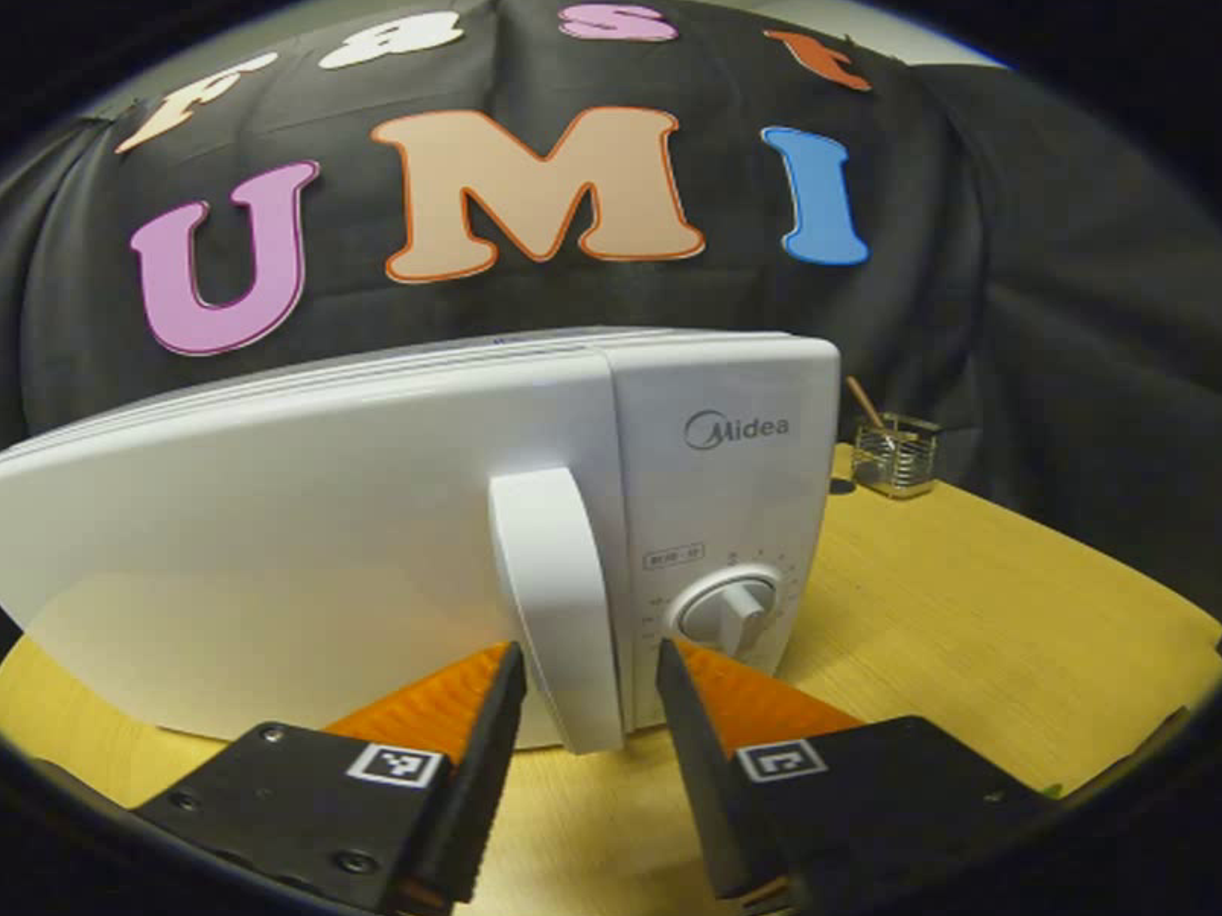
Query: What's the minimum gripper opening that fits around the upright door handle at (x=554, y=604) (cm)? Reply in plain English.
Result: The real-world width of the upright door handle at (x=554, y=604) is close to 2.4 centimeters.
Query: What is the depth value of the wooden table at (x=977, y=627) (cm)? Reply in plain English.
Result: Along the camera's viewing axis, the wooden table at (x=977, y=627) is 24.4 centimeters out.
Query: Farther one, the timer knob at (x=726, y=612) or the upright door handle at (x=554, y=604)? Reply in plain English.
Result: Comparing the upright door handle at (x=554, y=604) and the timer knob at (x=726, y=612), the more distant object is the timer knob.
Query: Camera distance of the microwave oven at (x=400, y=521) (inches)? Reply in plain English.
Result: The microwave oven at (x=400, y=521) has a depth from the camera of 5.0 inches.
